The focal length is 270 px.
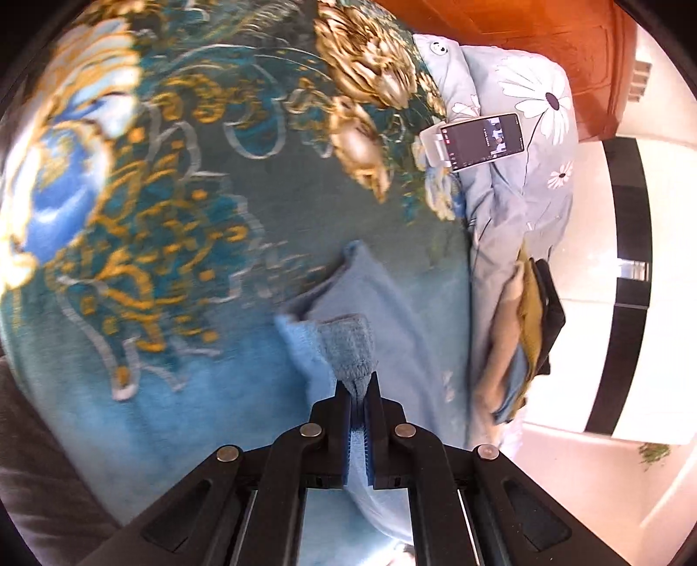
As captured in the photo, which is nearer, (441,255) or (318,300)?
(318,300)

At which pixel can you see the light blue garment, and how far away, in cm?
(375, 296), 28.3 cm

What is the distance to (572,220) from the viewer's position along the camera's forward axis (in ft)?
3.584

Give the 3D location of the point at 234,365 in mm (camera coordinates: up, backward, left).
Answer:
(-45, -179, 88)

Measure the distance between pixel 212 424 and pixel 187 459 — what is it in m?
0.038

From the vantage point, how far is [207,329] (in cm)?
16.2

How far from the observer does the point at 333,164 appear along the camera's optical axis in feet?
0.762

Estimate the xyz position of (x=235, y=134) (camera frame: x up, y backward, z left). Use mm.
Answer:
(131, -157, 90)

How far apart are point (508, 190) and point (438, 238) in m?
0.190

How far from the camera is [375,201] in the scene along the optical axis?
27.9cm

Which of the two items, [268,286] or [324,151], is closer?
[268,286]

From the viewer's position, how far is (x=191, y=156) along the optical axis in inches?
5.37

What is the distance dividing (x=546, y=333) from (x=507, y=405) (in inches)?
7.30

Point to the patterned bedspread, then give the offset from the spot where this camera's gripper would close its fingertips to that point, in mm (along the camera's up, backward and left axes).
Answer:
(196, 218), offset (93, -18, 105)

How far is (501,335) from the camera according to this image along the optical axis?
453mm

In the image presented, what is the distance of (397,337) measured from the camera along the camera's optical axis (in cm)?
31.4

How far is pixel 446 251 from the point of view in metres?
0.404

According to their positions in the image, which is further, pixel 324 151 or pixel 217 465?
pixel 324 151

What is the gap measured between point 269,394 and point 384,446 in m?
0.156
